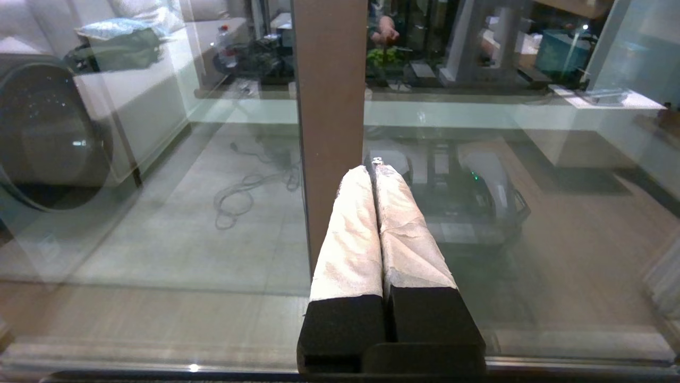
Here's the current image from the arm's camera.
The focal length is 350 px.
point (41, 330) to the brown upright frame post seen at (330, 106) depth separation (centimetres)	68.9
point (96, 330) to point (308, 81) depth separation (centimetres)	70.3
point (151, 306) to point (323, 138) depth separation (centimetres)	71.4
